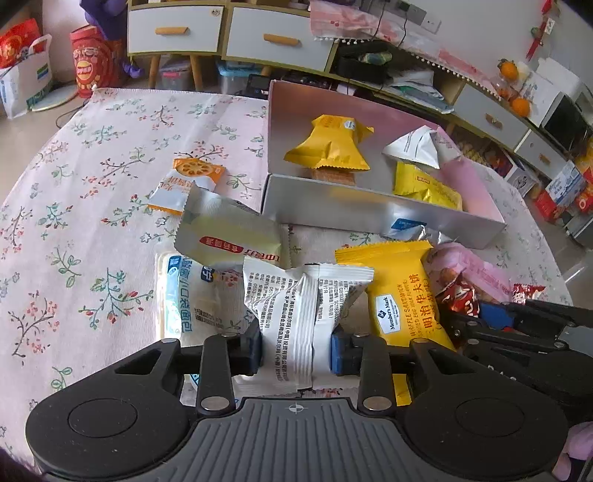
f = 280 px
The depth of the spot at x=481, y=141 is 1227 millimetres.
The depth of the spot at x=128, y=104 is 281 millimetres.
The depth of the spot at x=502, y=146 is 1007 millimetres.
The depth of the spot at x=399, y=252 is 177 millimetres.
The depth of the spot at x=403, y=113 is 325 millimetres.
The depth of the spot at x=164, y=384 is 67 millimetres.
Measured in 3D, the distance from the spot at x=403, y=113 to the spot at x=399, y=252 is 256 millimetres.
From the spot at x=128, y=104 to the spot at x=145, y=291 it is 288 millimetres.
